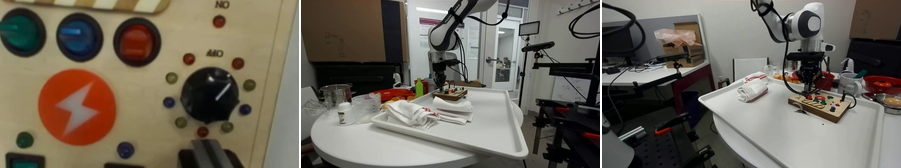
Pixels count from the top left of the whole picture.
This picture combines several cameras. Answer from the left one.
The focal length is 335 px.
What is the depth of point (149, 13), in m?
0.151
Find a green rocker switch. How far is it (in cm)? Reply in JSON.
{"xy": [25, 167], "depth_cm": 18.0}
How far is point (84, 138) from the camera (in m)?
0.173
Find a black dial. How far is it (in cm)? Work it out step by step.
Location: (210, 94)
Edge pixels: (194, 119), (225, 70)
Apparent size = √((225 - 194)² + (119 - 70)²) = 58 px
Physical size ≈ 2.6 cm
Depth = focal length · physical size / apparent size = 335 · 2.6 / 58 = 15.0 cm
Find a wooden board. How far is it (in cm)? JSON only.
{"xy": [146, 98], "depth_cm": 16.4}
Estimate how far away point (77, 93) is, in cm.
16.6
